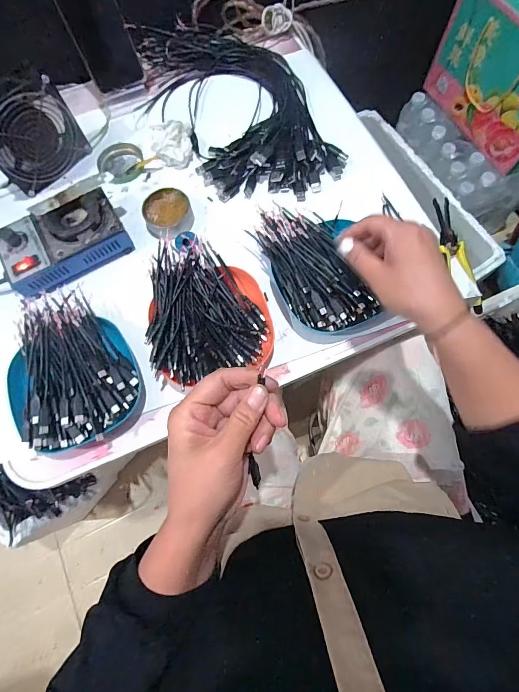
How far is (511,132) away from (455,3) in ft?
0.96

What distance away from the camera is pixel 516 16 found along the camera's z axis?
2.084 ft

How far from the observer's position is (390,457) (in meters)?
0.46

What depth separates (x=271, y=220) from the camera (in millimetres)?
434

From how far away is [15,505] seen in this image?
690mm

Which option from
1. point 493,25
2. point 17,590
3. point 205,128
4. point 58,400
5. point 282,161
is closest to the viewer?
point 58,400

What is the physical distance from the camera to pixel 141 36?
54.7 centimetres

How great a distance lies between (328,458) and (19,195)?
57.0 cm

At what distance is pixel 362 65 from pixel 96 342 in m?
0.94

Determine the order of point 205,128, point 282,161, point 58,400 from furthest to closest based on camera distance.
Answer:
point 205,128 > point 282,161 > point 58,400

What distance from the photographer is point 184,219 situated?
47.8 centimetres

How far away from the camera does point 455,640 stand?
273 mm

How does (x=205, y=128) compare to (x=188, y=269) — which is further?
(x=205, y=128)

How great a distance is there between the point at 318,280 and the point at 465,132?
29.04 inches

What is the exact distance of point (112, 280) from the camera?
47.3 centimetres

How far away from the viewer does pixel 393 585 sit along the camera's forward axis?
304mm

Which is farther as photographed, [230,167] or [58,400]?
[230,167]

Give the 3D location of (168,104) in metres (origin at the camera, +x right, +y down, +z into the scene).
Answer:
(-0.141, -0.376, 0.556)

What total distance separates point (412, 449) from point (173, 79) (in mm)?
665

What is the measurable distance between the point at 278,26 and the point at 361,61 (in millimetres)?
418

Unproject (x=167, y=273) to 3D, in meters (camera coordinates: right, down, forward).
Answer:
(-0.106, -0.085, 0.420)

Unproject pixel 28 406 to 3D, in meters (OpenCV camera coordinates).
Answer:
(-0.243, 0.064, 0.388)

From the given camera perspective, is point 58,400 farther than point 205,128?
No
